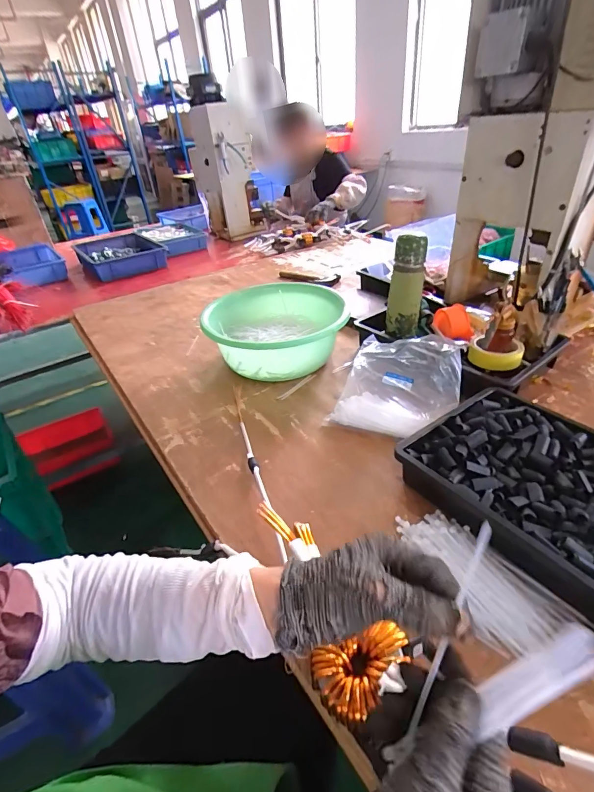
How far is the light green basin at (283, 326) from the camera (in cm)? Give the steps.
Endpoints: (203, 332), (348, 309)
Actual span ≈ 33.4 cm
Span in the image = √((348 - 203)² + (332 - 309)²) = 147 px
Focal length ≈ 390 px
Distance from the camera = focal length × actual span / span in the image = 390 × 33.4 / 147 = 88.6 cm
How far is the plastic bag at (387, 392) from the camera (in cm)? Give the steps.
Endpoints: (336, 402), (459, 402)
Actual span ≈ 22.6 cm
Span in the image = 459 - 336 = 123 px
Distance from the camera = focal length × actual span / span in the image = 390 × 22.6 / 123 = 71.7 cm
